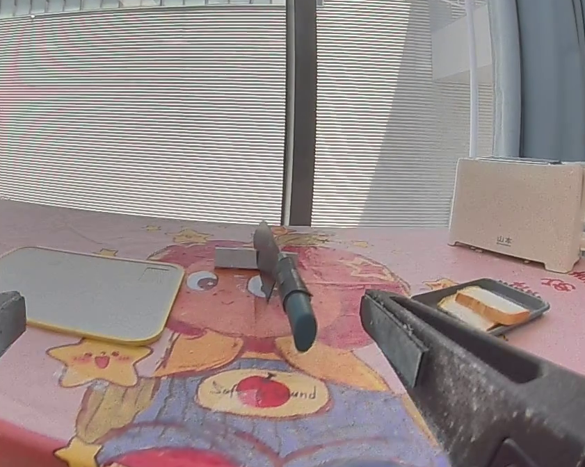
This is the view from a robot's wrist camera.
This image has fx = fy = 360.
From the viewpoint of this photo, the bread located at [489, 307] is 40 centimeters away.
The depth at point [32, 161] is 105 centimeters.
Point [196, 275] appears at a camera distance of 49 centimeters.
